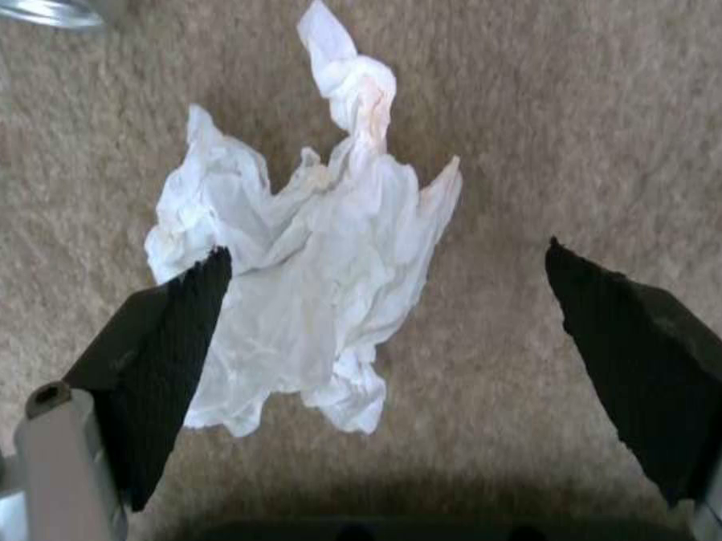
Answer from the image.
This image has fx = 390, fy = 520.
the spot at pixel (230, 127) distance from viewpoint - 0.121 meters
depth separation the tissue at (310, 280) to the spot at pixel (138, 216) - 0.022 meters
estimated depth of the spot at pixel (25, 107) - 0.130 meters
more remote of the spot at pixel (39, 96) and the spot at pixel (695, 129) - the spot at pixel (39, 96)
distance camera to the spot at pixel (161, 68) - 0.117 meters
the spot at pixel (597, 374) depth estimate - 0.099 meters
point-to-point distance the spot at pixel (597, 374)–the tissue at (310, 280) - 0.080 meters
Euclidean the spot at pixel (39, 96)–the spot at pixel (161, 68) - 0.047 meters
